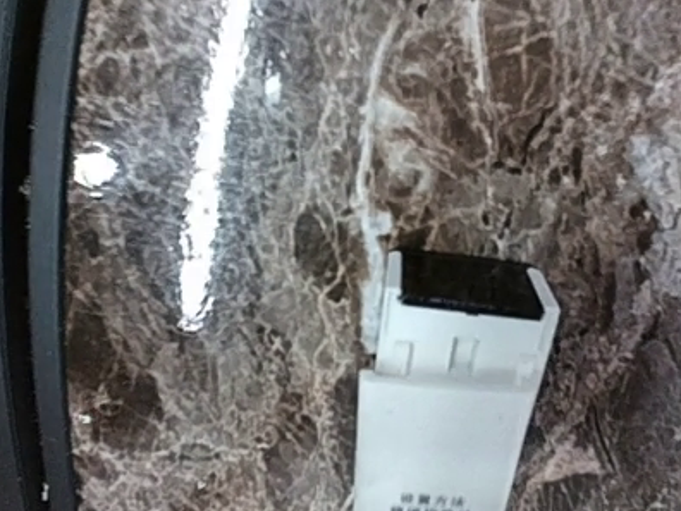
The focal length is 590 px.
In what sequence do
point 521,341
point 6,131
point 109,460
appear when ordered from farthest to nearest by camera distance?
point 109,460 > point 6,131 > point 521,341

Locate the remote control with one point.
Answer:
(446, 430)

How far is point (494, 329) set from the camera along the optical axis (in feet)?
0.308

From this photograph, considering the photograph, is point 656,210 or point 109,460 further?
point 109,460

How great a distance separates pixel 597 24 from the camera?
0.095m

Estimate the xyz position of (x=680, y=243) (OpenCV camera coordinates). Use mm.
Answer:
(69, -3, 107)

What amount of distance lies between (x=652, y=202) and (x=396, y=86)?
0.181 ft

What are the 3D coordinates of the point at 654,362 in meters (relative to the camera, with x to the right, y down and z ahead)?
(0.069, 0.024, 0.117)

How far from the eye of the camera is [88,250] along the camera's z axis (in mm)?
122

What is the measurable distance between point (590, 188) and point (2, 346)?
0.144 m

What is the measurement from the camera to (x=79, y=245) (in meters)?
0.122

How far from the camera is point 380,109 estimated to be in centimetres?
10.5

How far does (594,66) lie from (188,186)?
8.1cm

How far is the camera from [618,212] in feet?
0.350

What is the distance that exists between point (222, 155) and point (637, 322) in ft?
0.302

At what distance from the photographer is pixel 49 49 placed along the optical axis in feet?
0.353

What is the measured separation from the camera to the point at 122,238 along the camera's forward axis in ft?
0.394

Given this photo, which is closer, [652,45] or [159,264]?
[652,45]
